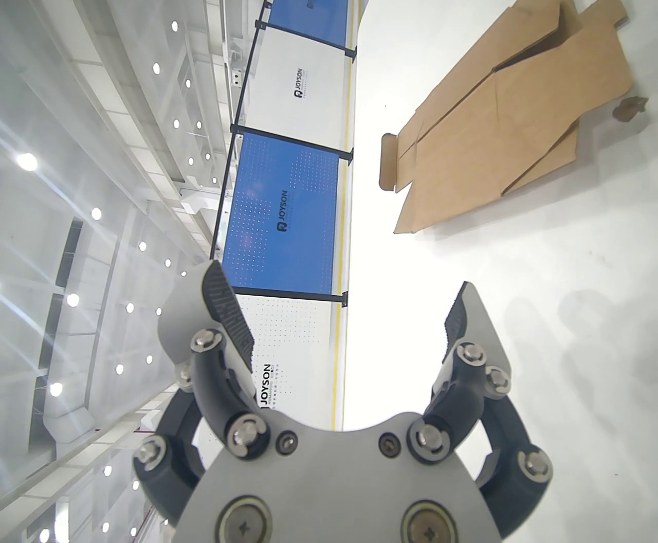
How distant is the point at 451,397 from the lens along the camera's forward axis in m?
0.070

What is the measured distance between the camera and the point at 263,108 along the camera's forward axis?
2410mm

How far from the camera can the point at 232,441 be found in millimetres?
56

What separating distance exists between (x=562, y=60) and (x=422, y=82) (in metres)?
0.210

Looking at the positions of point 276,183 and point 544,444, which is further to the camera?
point 276,183

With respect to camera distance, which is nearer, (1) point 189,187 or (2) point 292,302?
(2) point 292,302

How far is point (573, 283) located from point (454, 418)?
4.07 inches

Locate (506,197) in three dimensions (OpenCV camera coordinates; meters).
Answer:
(0.111, -0.048, 0.155)

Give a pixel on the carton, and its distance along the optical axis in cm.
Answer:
[503,123], 12.8 cm

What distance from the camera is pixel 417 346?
225 mm

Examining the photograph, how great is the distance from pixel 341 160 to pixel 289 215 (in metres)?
0.898

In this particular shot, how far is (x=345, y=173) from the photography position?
2.575 metres

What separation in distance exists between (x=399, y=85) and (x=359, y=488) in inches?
16.13

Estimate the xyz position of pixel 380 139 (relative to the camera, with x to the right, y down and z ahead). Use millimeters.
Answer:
(66, -198, 362)

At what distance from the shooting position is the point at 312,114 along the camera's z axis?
259.1 centimetres

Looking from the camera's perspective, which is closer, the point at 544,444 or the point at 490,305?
the point at 544,444

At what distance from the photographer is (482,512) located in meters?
0.047

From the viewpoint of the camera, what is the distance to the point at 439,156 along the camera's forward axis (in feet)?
0.590
